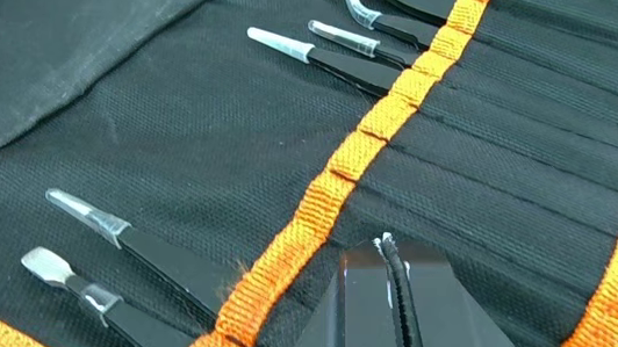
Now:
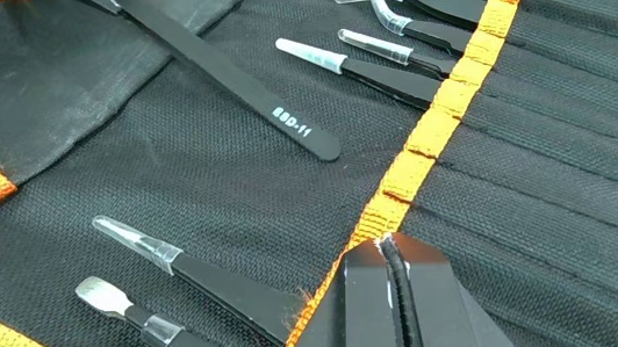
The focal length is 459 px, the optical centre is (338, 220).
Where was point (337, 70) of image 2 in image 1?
[304, 59]
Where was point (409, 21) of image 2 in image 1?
[379, 15]
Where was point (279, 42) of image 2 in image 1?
[250, 31]
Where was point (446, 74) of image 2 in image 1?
[409, 66]
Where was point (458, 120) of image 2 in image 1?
[414, 107]
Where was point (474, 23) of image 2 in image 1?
[443, 19]
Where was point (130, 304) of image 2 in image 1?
[72, 274]
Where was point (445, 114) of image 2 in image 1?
[402, 101]
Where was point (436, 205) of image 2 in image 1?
[381, 186]
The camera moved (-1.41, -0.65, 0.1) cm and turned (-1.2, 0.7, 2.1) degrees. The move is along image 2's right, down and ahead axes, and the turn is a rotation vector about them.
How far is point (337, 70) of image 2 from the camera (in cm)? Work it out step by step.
Same point in image 1: (304, 59)
Lens distortion: small
Corrected for the turn = (304, 59) rotated by (1.2, -0.7, -2.1) degrees = (292, 49)
Disparity in x = 292 − 337 = -45 px
Pixels from centre = 292 − 338 = -46 px
Depth = (focal length × move right − pixels from centre × move ahead) ÷ disparity = (459 × (-1.41) − (-46) × 0.1) ÷ (-45) = (-647.19 − (-4.6)) ÷ (-45) = -642.59 ÷ (-45) = 14.3 cm
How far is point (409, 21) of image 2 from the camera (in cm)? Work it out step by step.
Same point in image 1: (379, 15)
Lens distortion: small
Corrected for the turn = (379, 15) rotated by (1.2, -0.7, -2.1) degrees = (366, 2)
Disparity in x = 366 − 409 = -43 px
Pixels from centre = 366 − 338 = 28 px
Depth = (focal length × move right − pixels from centre × move ahead) ÷ disparity = (459 × (-1.41) − 28 × 0.1) ÷ (-43) = (-647.19 − 2.8) ÷ (-43) = -649.99 ÷ (-43) = 15.1 cm
